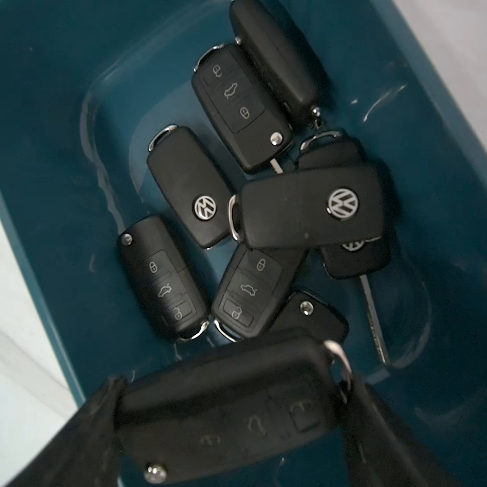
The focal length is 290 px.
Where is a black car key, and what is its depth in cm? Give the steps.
Pixel: (169, 296)
Edges: (134, 224), (189, 339)
Span in the image = √((189 − 134)² + (339 − 224)²) = 127 px
True span ≈ 6.5 cm
Distance = focal length × true span / span in the image = 290 × 6.5 / 127 = 14.8 cm
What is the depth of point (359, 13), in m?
0.103
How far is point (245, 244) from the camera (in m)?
0.136
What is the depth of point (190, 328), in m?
0.153
